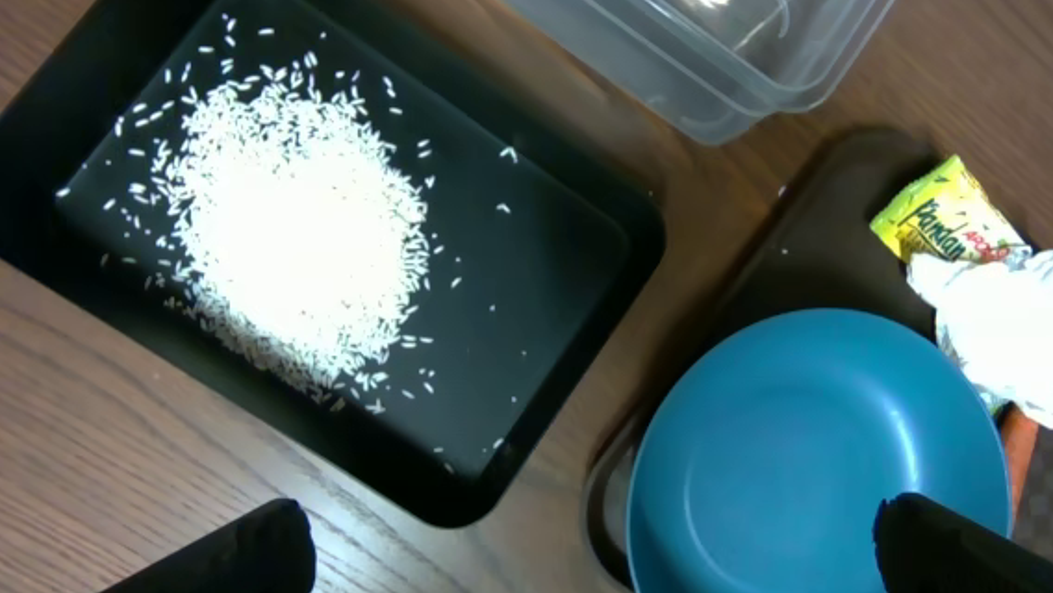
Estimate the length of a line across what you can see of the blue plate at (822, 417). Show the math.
Physical size ≈ 19.2 cm
Edge pixels: (634, 479), (1005, 479)
Size in the image = 1005 − 634 = 371 px
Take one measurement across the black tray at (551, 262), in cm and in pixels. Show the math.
Physical size ≈ 28.4 cm
Edge pixels: (64, 43), (573, 382)
Size in the image = √((573 − 64)² + (382 − 43)²) = 612 px
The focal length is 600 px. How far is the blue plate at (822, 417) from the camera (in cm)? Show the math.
Depth = focal length × physical size / size in the image = 600 × 19.2 / 371 = 31.1 cm
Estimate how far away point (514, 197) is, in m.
0.323
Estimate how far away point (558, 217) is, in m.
0.326
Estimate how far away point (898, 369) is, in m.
0.323
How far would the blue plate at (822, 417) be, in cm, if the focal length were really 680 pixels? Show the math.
Depth = focal length × physical size / size in the image = 680 × 19.2 / 371 = 35.2 cm
